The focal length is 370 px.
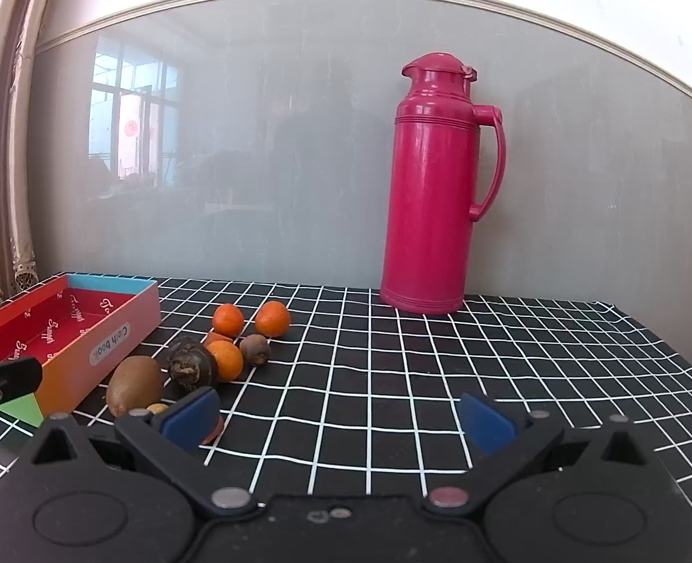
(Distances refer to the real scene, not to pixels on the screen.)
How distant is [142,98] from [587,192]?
86.6cm

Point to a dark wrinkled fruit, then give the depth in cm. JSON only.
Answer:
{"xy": [190, 364], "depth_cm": 29.1}

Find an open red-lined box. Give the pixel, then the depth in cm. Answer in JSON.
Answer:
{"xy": [52, 327], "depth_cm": 38.2}

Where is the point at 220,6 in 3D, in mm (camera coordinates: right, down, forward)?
(-228, -514, 512)

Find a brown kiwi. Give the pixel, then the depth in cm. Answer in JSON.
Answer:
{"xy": [131, 385], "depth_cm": 24.7}

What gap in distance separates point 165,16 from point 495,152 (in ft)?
2.204

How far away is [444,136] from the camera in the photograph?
467 millimetres

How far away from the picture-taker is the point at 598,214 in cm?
59.6

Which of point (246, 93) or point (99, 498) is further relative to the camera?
point (246, 93)

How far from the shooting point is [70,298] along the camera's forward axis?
43.0 centimetres

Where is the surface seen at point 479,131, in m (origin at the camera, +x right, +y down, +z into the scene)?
(0.191, -0.217, 0.477)

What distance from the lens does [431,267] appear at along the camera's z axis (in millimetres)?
520

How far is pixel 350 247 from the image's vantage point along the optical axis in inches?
25.02

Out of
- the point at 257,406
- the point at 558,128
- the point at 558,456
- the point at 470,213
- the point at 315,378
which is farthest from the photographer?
the point at 558,128

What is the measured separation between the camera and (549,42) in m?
0.509

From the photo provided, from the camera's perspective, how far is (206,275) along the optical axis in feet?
2.155

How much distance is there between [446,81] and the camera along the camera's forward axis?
0.457 m

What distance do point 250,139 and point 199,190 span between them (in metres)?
0.129

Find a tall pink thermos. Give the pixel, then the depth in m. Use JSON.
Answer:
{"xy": [434, 184], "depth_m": 0.490}

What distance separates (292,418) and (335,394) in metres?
0.053

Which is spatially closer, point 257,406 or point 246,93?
point 257,406
